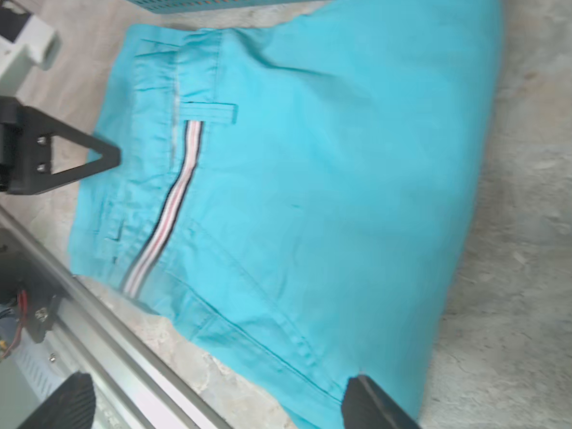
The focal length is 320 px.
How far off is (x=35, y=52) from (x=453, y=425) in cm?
37.8

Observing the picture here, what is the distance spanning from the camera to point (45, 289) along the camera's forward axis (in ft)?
1.187

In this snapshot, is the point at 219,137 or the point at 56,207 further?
the point at 56,207

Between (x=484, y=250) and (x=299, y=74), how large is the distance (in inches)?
5.59

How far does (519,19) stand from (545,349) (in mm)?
165

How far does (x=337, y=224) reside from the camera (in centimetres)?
20.3

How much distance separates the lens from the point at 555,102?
0.198m

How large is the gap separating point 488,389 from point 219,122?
218 millimetres

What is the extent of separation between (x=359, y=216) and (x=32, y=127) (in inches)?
10.14

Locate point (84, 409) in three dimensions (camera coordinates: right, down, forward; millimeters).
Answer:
(-54, 48, 80)

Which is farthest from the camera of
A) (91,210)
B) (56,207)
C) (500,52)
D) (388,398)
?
(56,207)

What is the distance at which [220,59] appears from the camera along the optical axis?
0.793 feet

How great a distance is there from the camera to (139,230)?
276 millimetres

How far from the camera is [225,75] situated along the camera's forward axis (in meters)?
0.240

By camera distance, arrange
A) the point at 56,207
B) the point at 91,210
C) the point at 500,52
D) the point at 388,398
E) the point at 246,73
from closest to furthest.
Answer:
the point at 388,398, the point at 500,52, the point at 246,73, the point at 91,210, the point at 56,207

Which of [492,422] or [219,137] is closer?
[492,422]

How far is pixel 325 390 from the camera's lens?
0.196m

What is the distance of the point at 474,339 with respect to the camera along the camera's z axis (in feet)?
0.657

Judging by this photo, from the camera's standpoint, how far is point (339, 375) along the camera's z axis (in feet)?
0.629

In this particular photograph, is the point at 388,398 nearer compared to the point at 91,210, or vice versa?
the point at 388,398

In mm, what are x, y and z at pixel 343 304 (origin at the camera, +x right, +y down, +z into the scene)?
(30, 47, 196)

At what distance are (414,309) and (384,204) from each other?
0.175ft

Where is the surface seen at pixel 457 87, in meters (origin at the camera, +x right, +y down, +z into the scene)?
(0.087, -0.062, 0.186)
